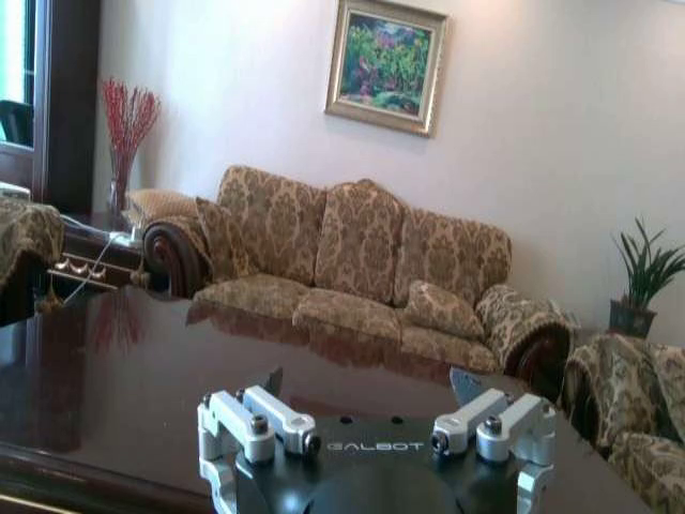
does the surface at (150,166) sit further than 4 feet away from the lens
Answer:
Yes
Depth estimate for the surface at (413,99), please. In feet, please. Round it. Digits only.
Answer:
8
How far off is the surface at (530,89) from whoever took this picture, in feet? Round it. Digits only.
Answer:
8
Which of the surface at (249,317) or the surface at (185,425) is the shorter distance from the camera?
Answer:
surface at (185,425)
